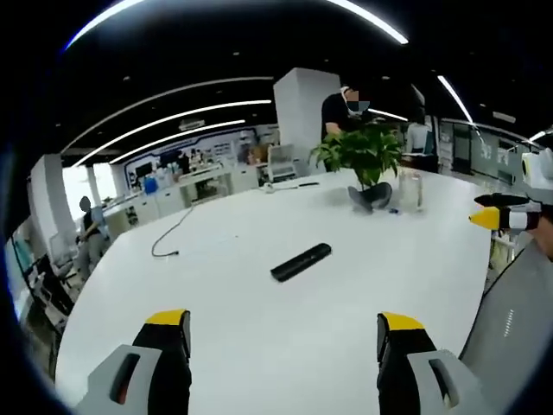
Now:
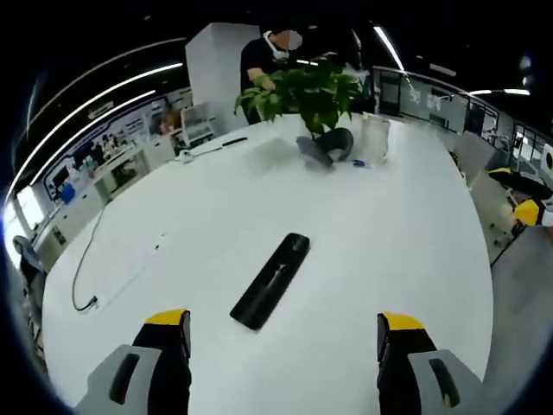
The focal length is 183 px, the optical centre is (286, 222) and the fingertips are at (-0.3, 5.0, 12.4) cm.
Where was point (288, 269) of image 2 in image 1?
[314, 259]
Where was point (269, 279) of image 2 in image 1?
[301, 260]
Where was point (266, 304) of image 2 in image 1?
[294, 271]
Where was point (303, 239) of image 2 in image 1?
[328, 248]
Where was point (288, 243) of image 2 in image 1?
[319, 247]
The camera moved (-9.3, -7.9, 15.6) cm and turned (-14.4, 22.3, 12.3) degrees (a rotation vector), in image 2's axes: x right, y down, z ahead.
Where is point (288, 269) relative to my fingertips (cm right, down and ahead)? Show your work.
In image 1: (314, 259)
Lens distortion: small
With the camera's turn undone = (314, 259) rotated by (14.4, -22.3, -12.3) degrees = (244, 213)
Parallax in y = 213 − 269 = -56 px
Pixels from centre = 213 − 222 = -9 px
Depth = (focal length × move down − pixels from centre × move ahead) ÷ parallax = (183 × (-7.9) − (-9) × 15.6) ÷ (-56) = (-1445.7 − (-140.4)) ÷ (-56) = -1305.3 ÷ (-56) = 23.3 cm
Right of the camera = (x − centre x) × depth ÷ focal length = (288 − 286) × 23.3 ÷ 183 = 0.3 cm
Down from the camera = (y − centre y) × depth ÷ focal length = (269 − 222) × 23.3 ÷ 183 = 6.0 cm
From the fingertips = (right, down, depth) − fingertips = (0.3, 6.0, 23.3) − (-0.3, 5.0, 12.4) = (0.6, 1.0, 10.9) cm
Between the fingers? no
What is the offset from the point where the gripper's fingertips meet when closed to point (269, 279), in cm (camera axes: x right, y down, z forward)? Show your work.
In image 1: (301, 260)
Lens distortion: small
With the camera's turn undone = (301, 260) rotated by (14.4, -22.3, -12.3) degrees = (232, 218)
Parallax in y = 218 − 279 = -61 px
Pixels from centre = 218 − 222 = -4 px
Depth = (focal length × move down − pixels from centre × move ahead) ÷ parallax = (183 × (-7.9) − (-4) × 15.6) ÷ (-61) = (-1445.7 − (-62.4)) ÷ (-61) = -1383.3 ÷ (-61) = 22.7 cm
Right of the camera ≈ -2.2 cm
Down from the camera ≈ 7.4 cm
From the fingertips = (right, down, depth) − fingertips = (-2.2, 7.4, 22.7) − (-0.3, 5.0, 12.4) = (-1.9, 2.4, 10.3) cm
Between the fingers? no
